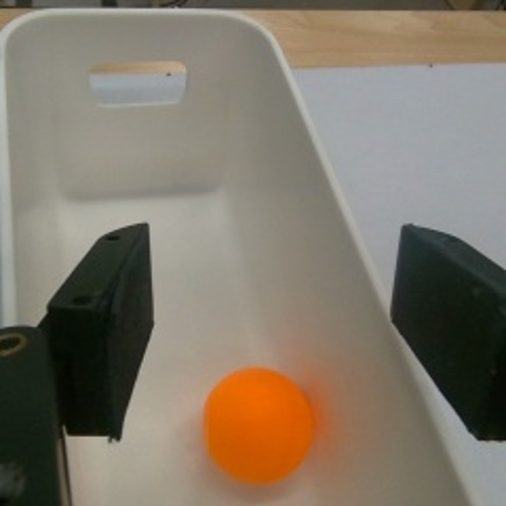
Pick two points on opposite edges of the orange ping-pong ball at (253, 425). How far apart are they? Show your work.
Actual size: about 4.1 cm
Endpoints: (205, 425), (313, 425)
Apparent size = 313 - 205 = 108 px
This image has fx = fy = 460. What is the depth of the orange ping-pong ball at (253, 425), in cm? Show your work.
Distance from the camera = focal length * actual size / apparent size = 460 * 4.1 / 108 = 17.5 cm
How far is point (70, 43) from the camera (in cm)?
17.3
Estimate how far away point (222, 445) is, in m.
0.170
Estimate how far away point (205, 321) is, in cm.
21.5
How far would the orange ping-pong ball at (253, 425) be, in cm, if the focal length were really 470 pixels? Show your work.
Distance from the camera = focal length * actual size / apparent size = 470 * 4.1 / 108 = 17.8 cm
